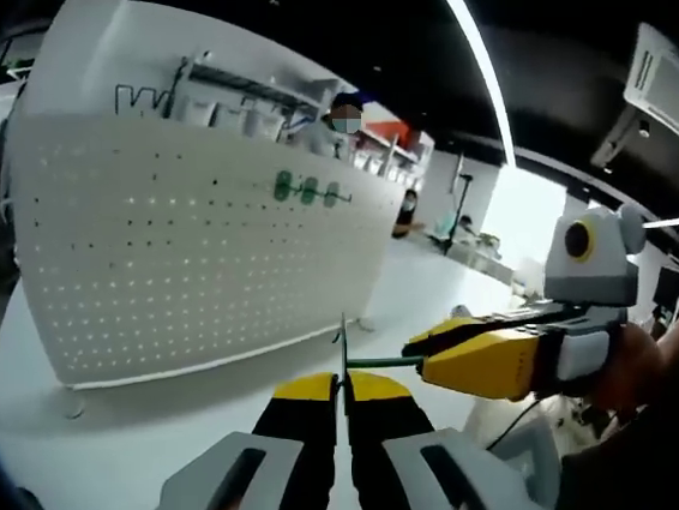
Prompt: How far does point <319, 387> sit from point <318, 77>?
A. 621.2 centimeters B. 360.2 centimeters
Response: B

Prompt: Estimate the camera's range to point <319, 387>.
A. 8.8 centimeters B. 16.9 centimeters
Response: A

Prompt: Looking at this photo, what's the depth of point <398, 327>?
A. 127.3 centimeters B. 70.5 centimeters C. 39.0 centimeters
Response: B

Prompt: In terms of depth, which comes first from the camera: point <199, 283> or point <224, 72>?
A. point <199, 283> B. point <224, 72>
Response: A

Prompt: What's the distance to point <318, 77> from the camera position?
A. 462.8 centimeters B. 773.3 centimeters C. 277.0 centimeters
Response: C

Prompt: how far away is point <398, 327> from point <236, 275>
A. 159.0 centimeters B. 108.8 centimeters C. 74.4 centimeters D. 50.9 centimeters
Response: D

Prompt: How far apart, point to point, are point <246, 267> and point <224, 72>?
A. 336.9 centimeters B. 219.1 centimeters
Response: B

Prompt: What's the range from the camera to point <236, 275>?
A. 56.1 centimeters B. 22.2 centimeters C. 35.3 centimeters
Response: C

